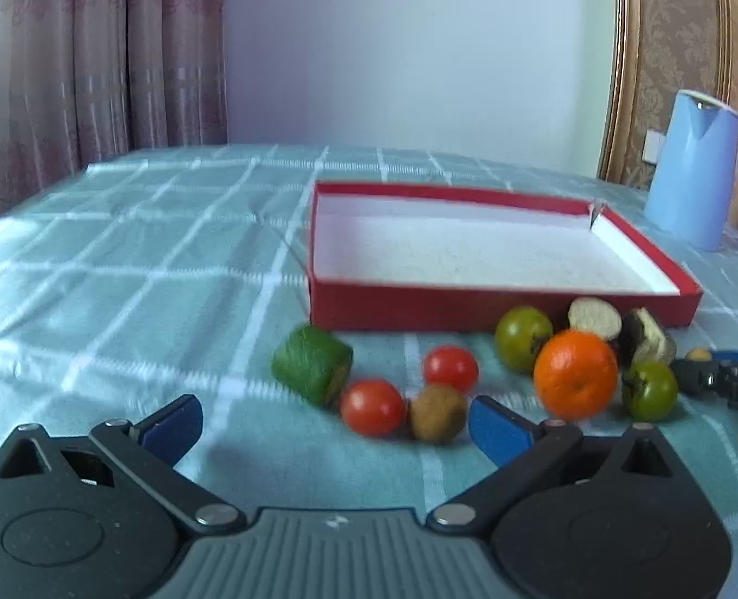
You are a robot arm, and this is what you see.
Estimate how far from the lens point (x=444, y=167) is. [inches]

23.6 inches

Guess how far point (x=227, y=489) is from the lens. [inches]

5.3 inches

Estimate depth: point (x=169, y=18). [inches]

34.8 inches

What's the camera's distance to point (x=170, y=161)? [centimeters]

54.9 centimeters

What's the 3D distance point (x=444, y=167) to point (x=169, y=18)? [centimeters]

98.6 centimeters

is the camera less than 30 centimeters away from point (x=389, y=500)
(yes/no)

yes

